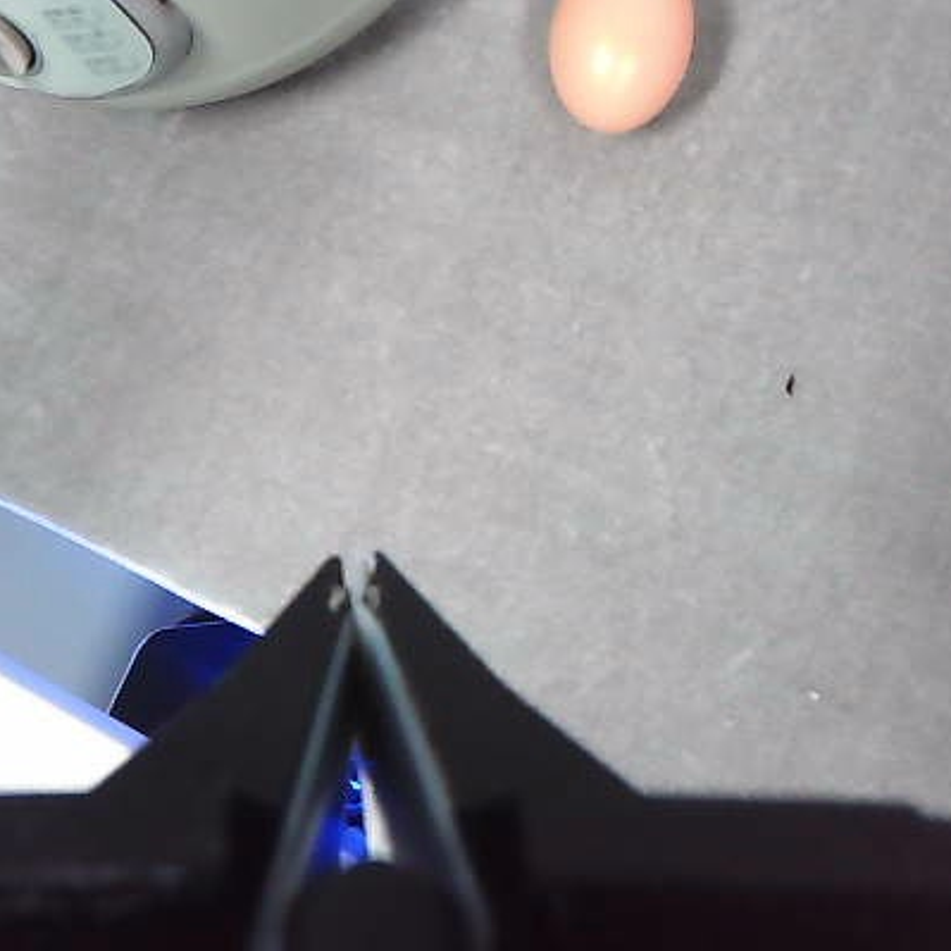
Move the jaws to point at the egg near <620, 27>: how far each way (cm)?

Right 7.8 centimetres / up 5.3 centimetres.

How far away does the egg near <620, 27> sit from the point where this was shot (cm)?

Approximately 31.8 centimetres.

